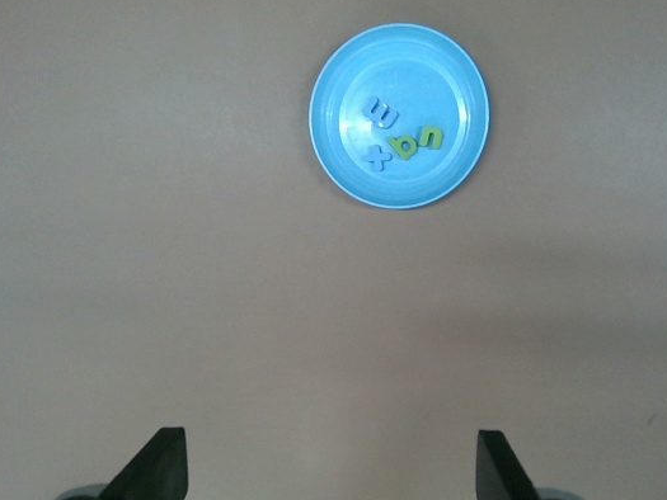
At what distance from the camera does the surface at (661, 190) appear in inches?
roughly 21.5 inches

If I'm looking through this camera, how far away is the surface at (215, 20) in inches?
roughly 23.1 inches

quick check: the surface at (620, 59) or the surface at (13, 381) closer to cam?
the surface at (620, 59)

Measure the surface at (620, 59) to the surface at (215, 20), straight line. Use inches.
roughly 18.1 inches

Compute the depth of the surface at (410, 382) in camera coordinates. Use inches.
roughly 24.4 inches

